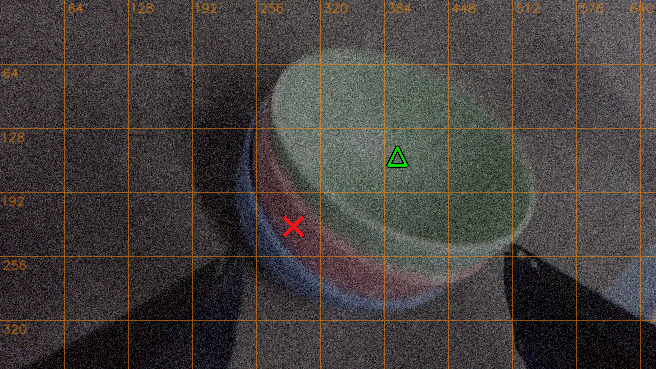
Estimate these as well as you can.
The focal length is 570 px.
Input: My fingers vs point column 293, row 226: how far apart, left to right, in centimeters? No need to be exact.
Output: left: 4
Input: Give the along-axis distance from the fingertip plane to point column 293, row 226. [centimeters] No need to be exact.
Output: 12
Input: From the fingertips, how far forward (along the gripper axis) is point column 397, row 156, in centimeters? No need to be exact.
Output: 24
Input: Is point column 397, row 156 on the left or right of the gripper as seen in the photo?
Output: right
